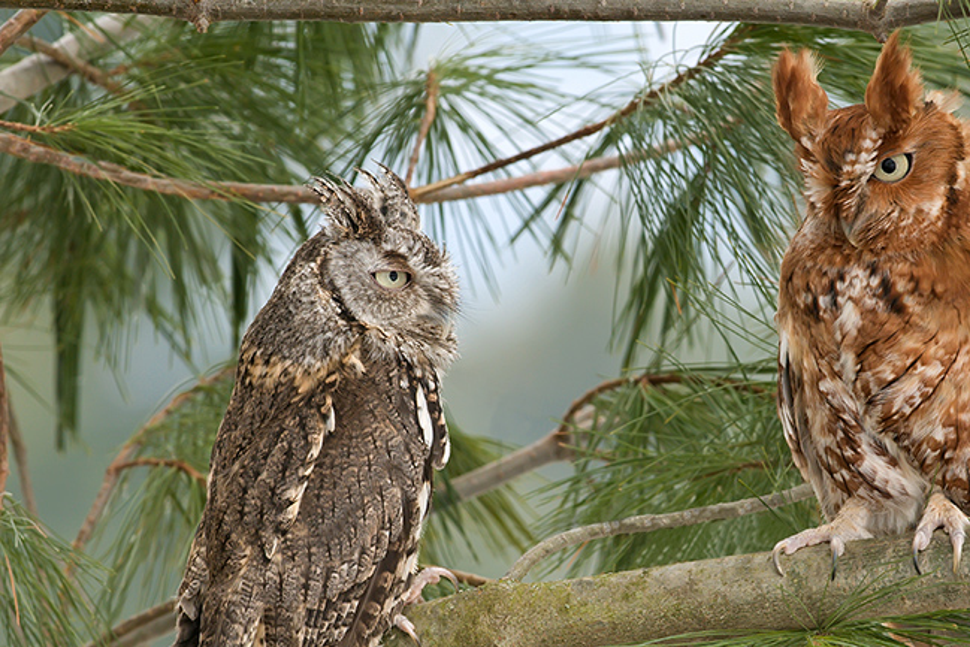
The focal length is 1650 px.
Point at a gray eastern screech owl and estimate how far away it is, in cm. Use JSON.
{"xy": [319, 474], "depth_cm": 57.1}
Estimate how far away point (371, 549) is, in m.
0.568
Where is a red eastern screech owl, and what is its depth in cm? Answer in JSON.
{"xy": [899, 319], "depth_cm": 56.6}
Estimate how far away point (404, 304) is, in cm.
60.0
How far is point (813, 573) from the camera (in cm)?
50.4
